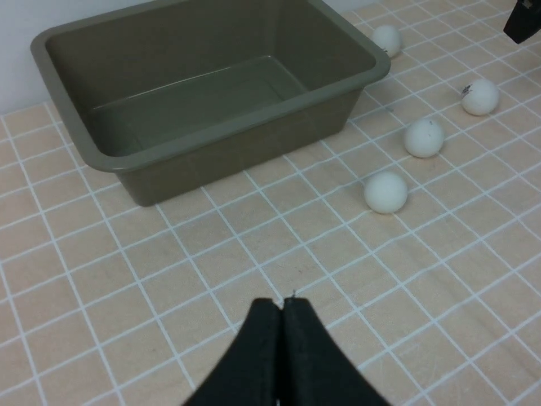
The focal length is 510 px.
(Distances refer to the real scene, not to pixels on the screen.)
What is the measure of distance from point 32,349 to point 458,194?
416mm

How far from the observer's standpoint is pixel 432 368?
39.4cm

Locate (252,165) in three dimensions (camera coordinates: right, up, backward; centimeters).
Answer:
(-1.9, 3.9, -52.6)

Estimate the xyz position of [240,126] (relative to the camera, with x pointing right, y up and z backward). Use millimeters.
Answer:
(-25, 66, -438)

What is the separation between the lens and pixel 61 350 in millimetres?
395

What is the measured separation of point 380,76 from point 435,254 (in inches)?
7.00

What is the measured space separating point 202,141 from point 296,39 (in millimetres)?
253

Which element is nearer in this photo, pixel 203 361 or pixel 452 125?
pixel 203 361

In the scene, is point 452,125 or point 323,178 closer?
point 323,178

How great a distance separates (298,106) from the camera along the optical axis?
17.99 inches

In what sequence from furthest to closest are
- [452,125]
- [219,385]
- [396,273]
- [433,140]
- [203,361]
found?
[452,125] > [433,140] > [396,273] > [203,361] > [219,385]

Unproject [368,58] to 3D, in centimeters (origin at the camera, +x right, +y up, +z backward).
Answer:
(9.9, 14.6, -51.7)

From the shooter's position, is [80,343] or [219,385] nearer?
[219,385]

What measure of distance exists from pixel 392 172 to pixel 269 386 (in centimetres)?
43.2

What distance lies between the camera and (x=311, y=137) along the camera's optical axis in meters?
0.54

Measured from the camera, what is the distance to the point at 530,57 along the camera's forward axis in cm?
70.7

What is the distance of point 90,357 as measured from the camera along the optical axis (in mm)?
392

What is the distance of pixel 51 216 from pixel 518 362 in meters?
0.43

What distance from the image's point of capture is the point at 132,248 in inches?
18.20

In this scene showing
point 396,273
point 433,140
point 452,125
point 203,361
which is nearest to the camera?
point 203,361

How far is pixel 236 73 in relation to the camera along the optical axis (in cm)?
64.2

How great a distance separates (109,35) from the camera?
54.5cm

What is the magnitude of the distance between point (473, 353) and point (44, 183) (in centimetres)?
42.6
